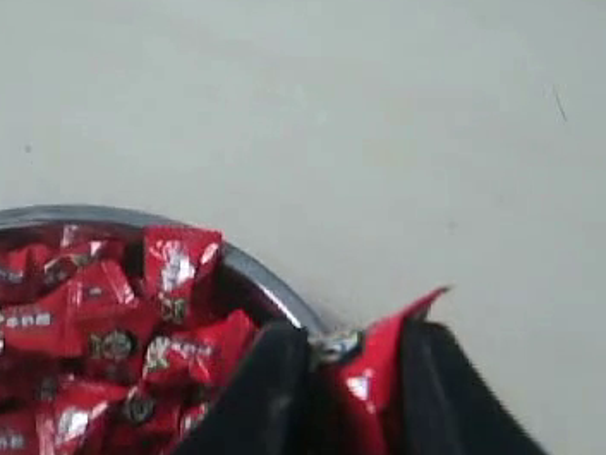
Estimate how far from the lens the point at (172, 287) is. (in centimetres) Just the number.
31.0

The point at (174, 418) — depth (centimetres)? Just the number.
30.3

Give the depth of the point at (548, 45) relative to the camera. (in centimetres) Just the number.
42.4

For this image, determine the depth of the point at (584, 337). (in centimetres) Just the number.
33.6

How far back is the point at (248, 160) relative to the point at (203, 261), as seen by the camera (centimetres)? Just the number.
7.5

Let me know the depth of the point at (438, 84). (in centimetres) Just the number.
41.0

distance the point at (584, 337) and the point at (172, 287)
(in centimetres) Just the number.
16.2

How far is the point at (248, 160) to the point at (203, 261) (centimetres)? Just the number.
8.7

